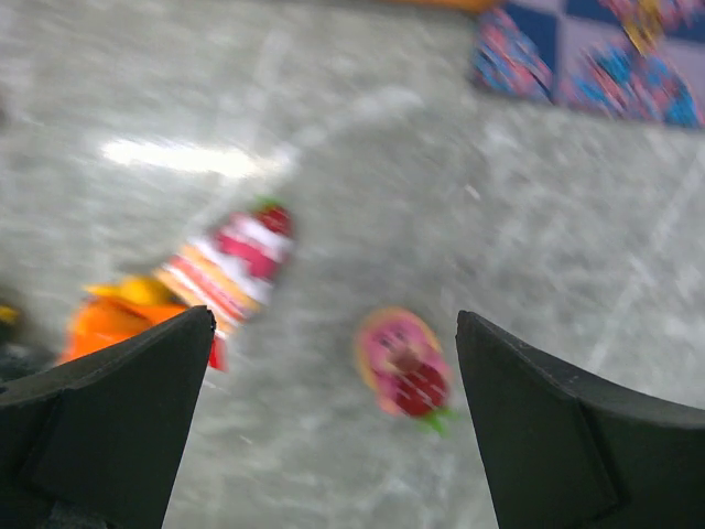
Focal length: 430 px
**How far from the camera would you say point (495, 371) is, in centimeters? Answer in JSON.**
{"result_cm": 10.9}

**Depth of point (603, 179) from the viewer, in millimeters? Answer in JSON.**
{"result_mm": 293}

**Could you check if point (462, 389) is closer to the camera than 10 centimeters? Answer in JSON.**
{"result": false}

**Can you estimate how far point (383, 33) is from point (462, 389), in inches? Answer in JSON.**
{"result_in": 9.3}

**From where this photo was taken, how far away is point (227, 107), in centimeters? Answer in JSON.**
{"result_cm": 25.4}

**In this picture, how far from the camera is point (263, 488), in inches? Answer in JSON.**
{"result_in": 11.2}

